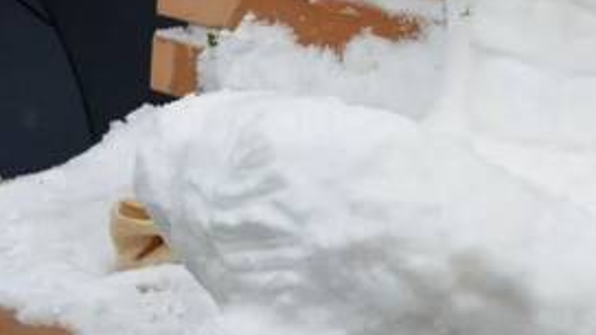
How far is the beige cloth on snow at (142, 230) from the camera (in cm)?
325.8
